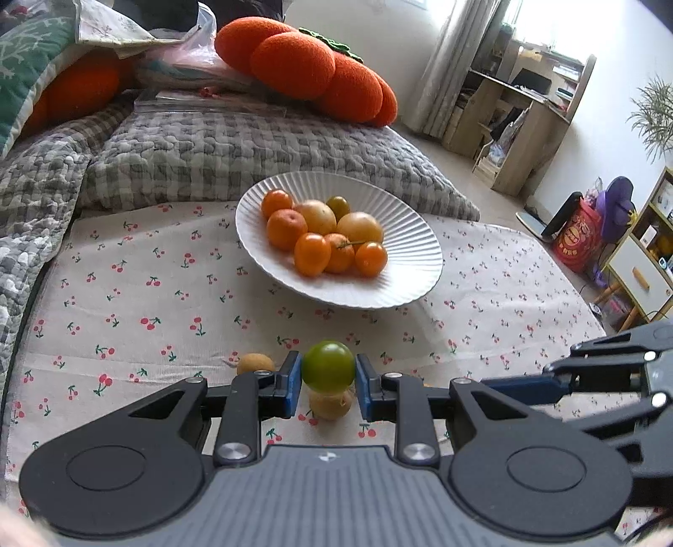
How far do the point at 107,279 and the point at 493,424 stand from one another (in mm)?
302

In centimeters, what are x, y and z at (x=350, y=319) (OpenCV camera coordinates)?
(2.1, 2.8, 28.0)

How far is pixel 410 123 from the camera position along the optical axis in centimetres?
209.0

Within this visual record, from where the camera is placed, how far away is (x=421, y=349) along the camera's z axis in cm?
27.3

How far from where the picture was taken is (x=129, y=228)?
0.946 ft

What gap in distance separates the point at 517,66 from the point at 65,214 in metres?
2.849

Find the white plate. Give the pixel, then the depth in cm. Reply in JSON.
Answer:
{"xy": [404, 269], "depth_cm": 30.3}

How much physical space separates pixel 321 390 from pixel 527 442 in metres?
0.103

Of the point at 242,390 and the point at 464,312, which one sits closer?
the point at 242,390

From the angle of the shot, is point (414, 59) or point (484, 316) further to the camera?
point (414, 59)

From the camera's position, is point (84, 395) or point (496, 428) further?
point (84, 395)

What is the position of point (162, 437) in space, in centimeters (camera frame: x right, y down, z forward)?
(-3.8, 3.4, 5.9)

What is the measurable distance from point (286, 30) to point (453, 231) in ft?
1.396

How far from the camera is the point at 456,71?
1735 mm

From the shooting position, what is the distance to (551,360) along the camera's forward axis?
31.3cm

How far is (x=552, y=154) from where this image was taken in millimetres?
1541

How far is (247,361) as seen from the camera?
206 mm

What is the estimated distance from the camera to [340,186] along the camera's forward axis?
371mm
